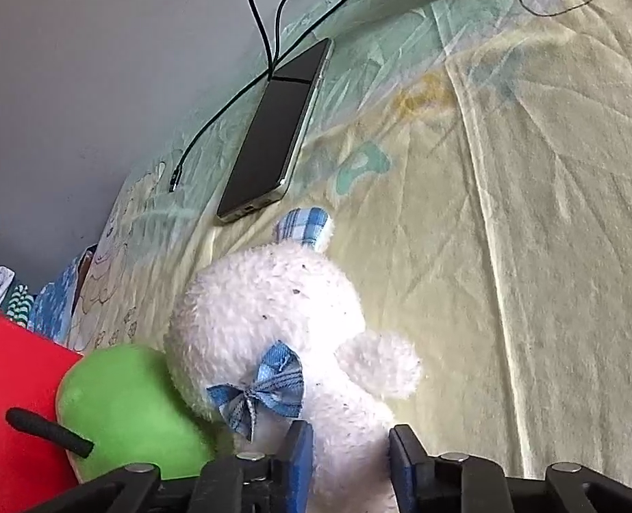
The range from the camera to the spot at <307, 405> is 13.1 cm.
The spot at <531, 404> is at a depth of 13.9 cm.
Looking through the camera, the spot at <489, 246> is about 18.2 cm away.
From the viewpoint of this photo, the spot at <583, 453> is 12.0 cm away.
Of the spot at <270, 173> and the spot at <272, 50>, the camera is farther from the spot at <272, 50>.
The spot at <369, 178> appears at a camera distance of 25.8 cm.
